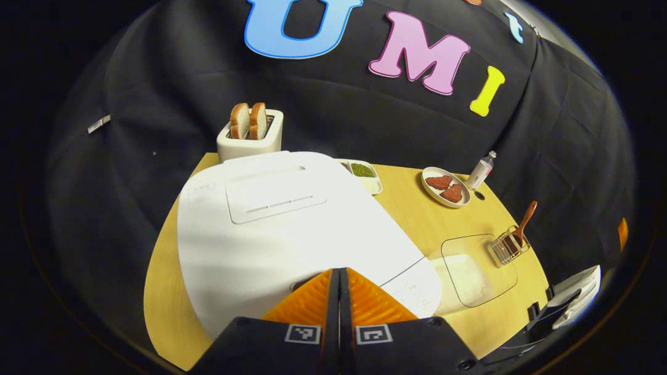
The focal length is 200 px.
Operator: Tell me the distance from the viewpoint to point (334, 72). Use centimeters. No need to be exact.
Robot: 48 centimeters
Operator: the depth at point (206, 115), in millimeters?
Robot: 478 millimeters
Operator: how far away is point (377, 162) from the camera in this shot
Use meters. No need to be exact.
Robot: 0.75 meters
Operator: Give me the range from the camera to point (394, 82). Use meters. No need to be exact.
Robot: 0.53 meters
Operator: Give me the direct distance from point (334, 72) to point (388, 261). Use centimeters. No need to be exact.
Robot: 56 centimeters
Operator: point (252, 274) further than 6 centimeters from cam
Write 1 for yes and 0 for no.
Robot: 1
